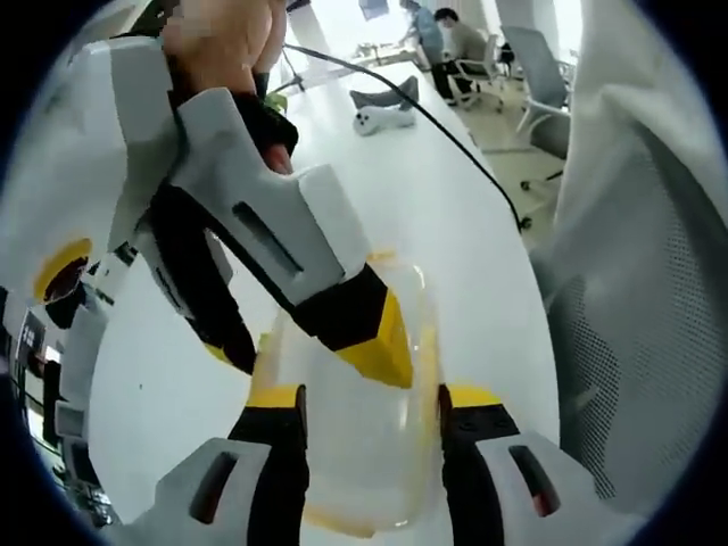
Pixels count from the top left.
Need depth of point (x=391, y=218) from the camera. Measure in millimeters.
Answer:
285 millimeters.
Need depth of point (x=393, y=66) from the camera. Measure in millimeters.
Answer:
1044 millimeters.
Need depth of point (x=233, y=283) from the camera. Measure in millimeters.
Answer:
307 millimeters.
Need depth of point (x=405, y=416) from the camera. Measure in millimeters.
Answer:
163 millimeters.
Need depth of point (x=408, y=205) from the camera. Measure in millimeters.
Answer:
291 millimeters.
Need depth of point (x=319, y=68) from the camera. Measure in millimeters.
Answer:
3166 millimeters.
